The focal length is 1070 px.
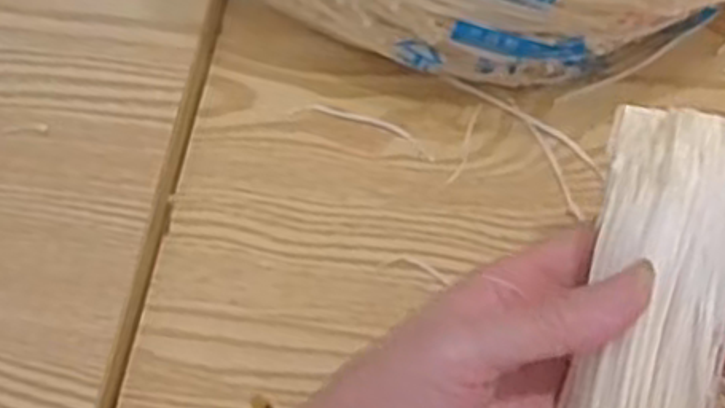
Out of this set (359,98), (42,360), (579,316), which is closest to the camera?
(579,316)

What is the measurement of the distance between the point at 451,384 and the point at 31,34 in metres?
0.26

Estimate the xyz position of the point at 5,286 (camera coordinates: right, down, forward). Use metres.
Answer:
(-0.130, 0.031, 0.402)

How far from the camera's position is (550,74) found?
410mm

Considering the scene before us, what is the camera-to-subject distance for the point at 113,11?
45.5 cm

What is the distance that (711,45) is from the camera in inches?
16.27

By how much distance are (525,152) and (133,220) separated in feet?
0.49

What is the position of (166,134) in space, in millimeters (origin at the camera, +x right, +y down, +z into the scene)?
(-75, -26, 423)

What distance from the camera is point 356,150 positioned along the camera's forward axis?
0.42m

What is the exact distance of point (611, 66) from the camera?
1.364ft

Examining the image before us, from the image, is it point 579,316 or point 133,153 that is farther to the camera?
point 133,153

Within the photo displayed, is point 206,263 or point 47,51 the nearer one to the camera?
point 206,263

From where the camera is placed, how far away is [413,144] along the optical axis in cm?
41.4

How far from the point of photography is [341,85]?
1.422 feet

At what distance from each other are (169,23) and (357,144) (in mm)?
95

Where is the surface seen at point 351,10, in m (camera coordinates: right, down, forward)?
(-0.004, -0.070, 0.394)

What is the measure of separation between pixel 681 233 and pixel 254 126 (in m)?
0.20

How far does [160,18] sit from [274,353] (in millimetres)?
152

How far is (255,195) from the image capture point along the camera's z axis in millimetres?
419

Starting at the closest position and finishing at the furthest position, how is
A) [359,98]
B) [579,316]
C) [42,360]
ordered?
1. [579,316]
2. [42,360]
3. [359,98]

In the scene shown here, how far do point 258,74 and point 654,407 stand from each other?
225 millimetres

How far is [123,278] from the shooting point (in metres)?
0.40
